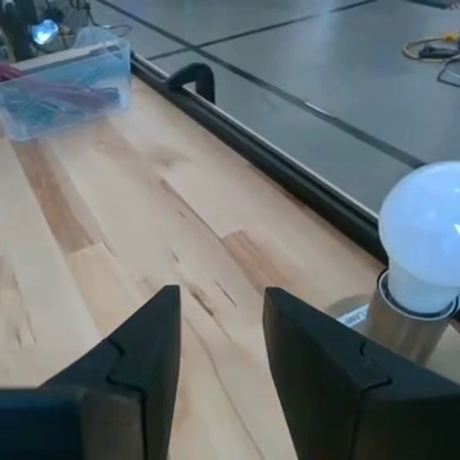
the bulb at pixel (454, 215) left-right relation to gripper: right
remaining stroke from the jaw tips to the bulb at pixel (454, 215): 68 millimetres
